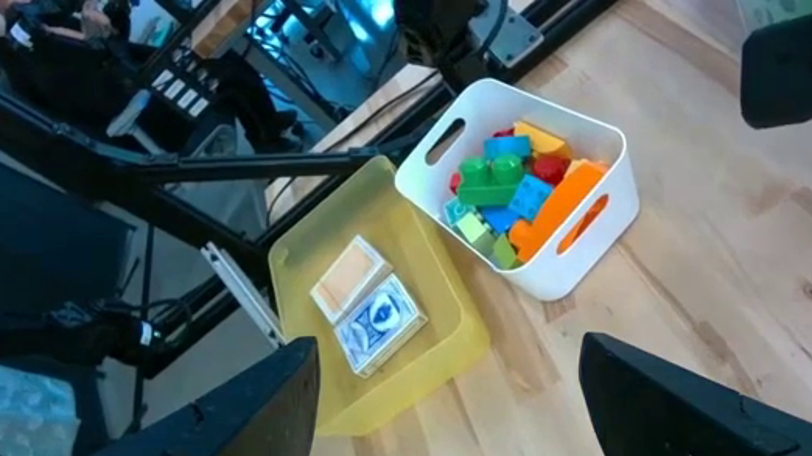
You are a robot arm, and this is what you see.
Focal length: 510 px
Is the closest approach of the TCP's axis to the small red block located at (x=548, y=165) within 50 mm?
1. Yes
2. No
2
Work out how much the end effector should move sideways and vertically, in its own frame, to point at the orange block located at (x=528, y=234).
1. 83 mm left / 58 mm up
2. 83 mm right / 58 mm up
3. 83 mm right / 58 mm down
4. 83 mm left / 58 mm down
3
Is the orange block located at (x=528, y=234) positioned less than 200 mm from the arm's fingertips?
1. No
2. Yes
1
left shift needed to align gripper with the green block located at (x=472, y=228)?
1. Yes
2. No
2
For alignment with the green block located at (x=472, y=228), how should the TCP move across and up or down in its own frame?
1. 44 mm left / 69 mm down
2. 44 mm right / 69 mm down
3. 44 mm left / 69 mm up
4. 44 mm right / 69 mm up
2
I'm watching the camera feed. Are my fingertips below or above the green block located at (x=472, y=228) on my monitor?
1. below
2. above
1
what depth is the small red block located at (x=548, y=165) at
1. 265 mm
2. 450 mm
2
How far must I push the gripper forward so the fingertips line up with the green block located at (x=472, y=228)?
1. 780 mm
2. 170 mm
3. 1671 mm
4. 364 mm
4
